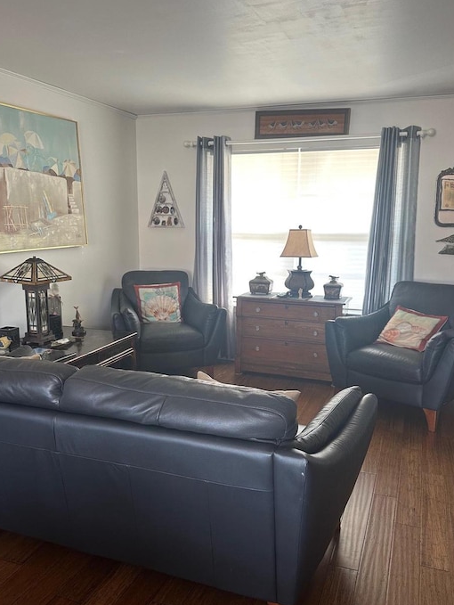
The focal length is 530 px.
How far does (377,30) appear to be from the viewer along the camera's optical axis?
2.80 metres

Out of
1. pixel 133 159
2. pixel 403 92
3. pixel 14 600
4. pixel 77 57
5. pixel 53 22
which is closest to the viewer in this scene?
pixel 14 600

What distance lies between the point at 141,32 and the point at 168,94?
1.50 metres

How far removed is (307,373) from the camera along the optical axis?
4.58 m

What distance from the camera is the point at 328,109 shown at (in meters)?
4.65

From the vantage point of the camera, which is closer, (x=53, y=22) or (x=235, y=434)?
(x=235, y=434)

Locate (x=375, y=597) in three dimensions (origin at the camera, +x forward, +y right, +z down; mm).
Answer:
(1975, 556, 1107)

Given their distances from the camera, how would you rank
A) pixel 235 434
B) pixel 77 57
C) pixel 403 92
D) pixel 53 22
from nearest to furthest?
pixel 235 434, pixel 53 22, pixel 77 57, pixel 403 92

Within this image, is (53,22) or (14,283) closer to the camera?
(53,22)

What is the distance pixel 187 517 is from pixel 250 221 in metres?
3.72

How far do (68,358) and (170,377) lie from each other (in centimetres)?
165

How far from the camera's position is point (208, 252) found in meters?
5.16

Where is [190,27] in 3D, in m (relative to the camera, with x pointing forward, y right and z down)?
(2.73, -0.18, -1.39)

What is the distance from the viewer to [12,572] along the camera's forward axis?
205 centimetres

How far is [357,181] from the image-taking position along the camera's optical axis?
186 inches

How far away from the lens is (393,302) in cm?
440

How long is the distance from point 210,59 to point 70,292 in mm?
2203

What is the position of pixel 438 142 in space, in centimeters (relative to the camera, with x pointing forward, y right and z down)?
(440, 172, -130)

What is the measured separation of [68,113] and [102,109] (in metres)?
0.51

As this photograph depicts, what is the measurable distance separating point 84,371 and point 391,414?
2694 millimetres

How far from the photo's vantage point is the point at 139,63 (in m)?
3.41

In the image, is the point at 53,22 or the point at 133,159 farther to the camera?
the point at 133,159

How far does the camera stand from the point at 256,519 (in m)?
1.61
